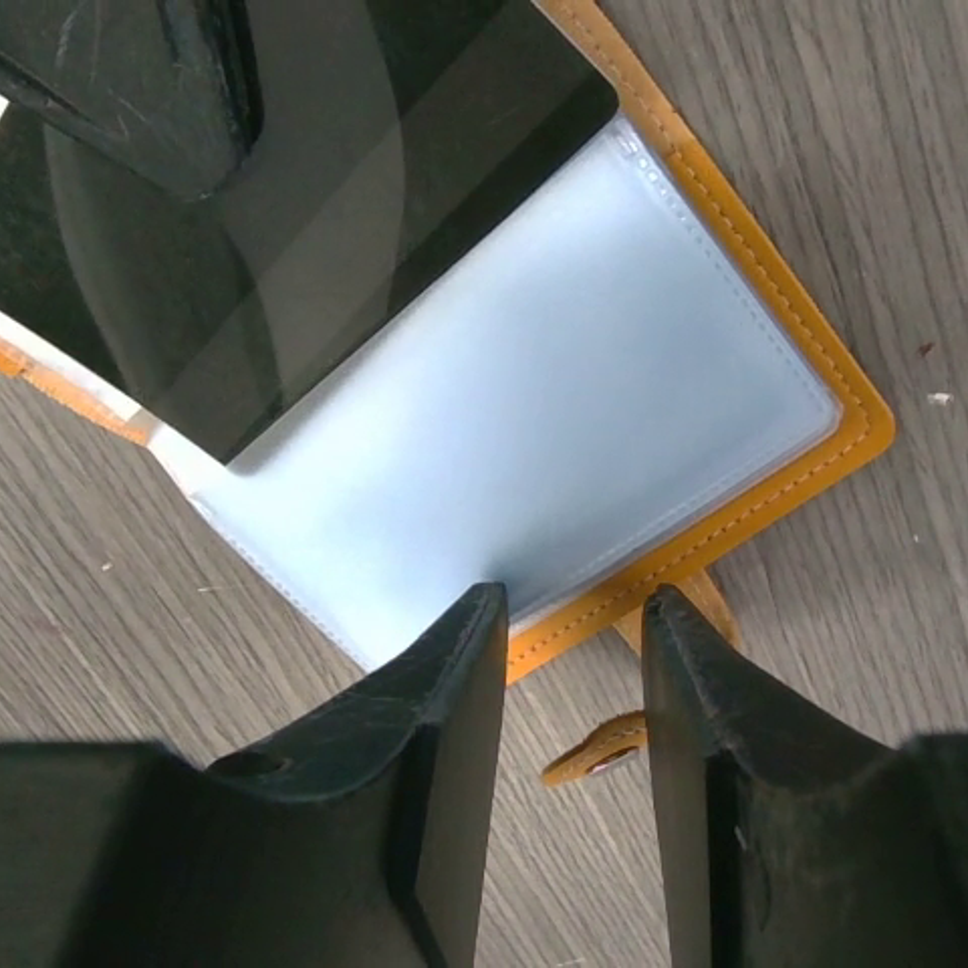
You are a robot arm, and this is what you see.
To place the dark card @ (347, 222) at the open card holder @ (589, 444), the robot would have to move it horizontally to the right in the image.
the on-screen vertical direction for getting the dark card @ (347, 222) to the open card holder @ (589, 444) is down
